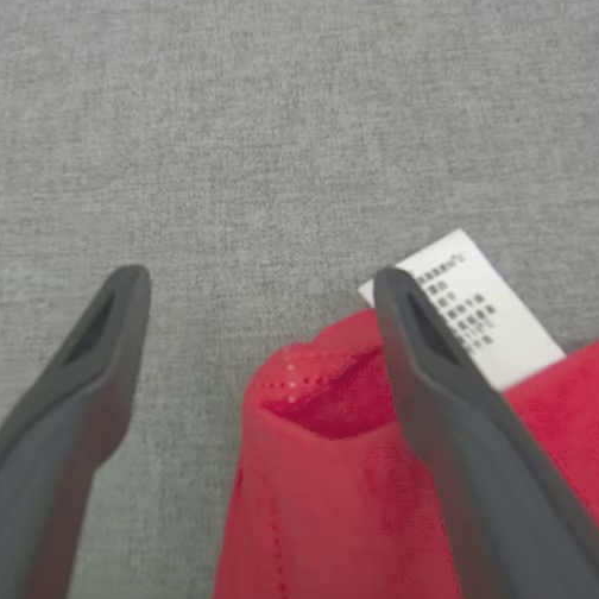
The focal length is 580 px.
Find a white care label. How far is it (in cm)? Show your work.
Location: (485, 309)
Opposite edges: (429, 245), (532, 374)
Span in pixels = √((532 - 429)² + (374 - 245)²) = 165 px
Physical span ≈ 3.2 cm
Distance from the camera = focal length × physical span / span in pixels = 580 × 3.2 / 165 = 11.2 cm
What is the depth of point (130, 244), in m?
0.14
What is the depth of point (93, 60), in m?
0.17
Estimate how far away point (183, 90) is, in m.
0.16
